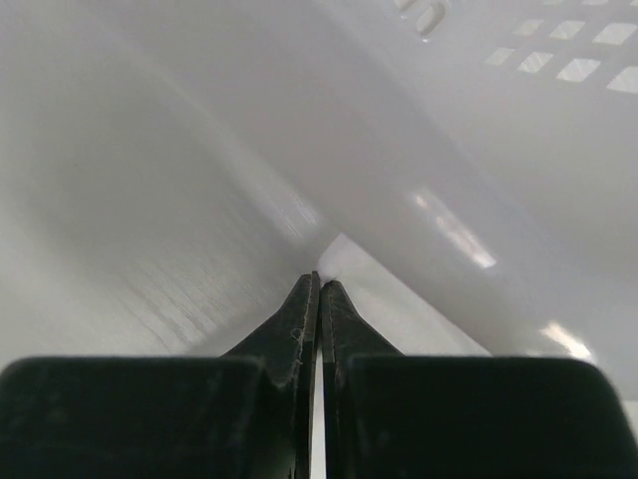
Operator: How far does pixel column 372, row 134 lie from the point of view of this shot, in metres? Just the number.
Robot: 0.146
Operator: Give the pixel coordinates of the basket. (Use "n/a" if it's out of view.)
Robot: column 601, row 150
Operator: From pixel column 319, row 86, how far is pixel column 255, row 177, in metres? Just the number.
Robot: 0.036
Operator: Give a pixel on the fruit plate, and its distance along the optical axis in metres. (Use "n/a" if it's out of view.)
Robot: n/a
